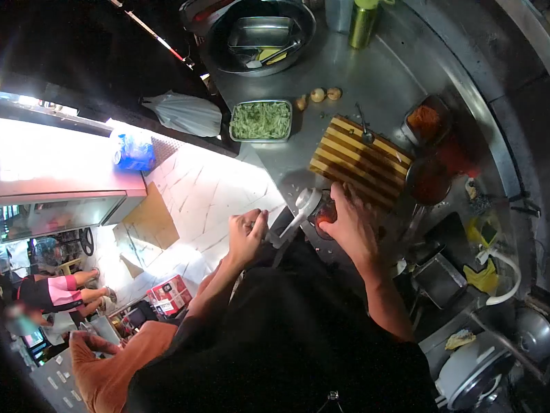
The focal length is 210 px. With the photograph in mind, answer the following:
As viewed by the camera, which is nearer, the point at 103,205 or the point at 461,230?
the point at 461,230

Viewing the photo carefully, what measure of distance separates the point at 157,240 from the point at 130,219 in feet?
1.420

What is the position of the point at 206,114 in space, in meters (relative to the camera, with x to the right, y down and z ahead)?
(-0.299, -0.377, 0.798)

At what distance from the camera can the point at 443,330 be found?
62.8 cm

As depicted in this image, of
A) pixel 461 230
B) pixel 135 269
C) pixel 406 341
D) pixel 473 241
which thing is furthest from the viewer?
pixel 135 269

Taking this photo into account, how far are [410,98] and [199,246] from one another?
5.819ft

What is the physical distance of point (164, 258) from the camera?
1.858 m

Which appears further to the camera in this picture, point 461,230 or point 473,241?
point 461,230

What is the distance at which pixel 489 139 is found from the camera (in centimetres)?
38.2

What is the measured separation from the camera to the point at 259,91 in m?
0.728

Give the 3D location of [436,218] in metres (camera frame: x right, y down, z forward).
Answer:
(0.559, 0.047, 0.583)

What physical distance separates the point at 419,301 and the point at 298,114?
955mm

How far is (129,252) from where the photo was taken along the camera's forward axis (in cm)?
197.8

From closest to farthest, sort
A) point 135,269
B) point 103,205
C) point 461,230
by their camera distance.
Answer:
point 461,230
point 103,205
point 135,269

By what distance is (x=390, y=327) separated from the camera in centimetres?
30.0

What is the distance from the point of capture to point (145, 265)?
1.966 m

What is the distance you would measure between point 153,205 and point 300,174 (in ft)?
5.575

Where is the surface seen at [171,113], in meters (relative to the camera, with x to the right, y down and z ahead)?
(-0.409, -0.347, 0.686)

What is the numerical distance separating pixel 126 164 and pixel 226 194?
0.935 meters

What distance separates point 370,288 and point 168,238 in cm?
189.6

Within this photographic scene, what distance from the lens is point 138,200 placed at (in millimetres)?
1739

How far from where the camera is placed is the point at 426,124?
54.2 centimetres
